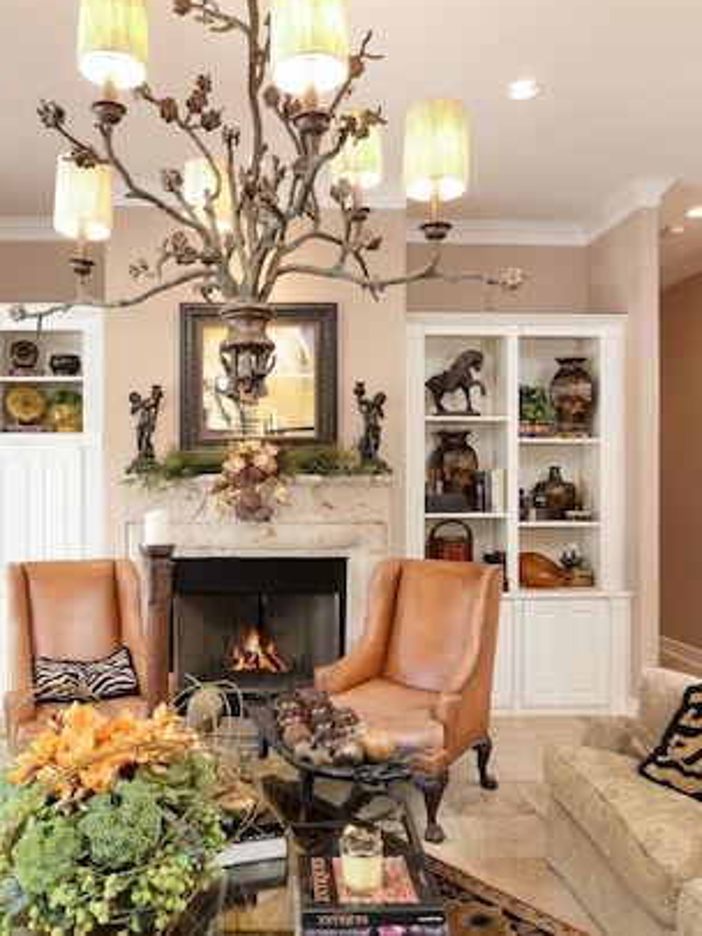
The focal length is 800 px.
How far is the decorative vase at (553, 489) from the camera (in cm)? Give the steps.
Edges: (555, 464), (555, 520)
Real size: about 34.6 cm
Size in the image = 520 - 464 = 56 px
Distance = focal length * real size / size in the image = 800 * 34.6 / 56 = 494.3 cm
